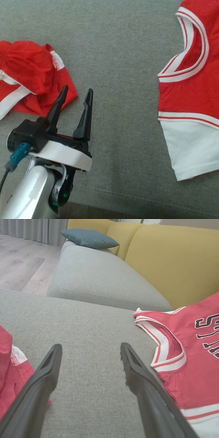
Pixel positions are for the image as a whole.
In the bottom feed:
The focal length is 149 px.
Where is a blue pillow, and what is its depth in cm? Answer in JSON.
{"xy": [89, 238], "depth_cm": 144.1}
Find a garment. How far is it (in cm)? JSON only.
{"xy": [215, 365], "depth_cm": 24.5}
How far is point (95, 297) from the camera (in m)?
0.571
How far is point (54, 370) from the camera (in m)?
0.085
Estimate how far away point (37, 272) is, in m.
1.584
